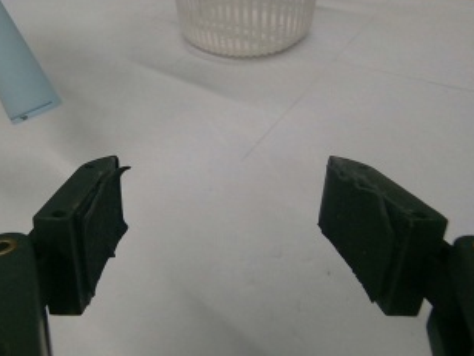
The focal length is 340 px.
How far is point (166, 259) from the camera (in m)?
0.173
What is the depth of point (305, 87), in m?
0.254
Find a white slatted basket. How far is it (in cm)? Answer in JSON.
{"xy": [242, 20], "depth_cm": 26.4}
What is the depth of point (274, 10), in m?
0.263
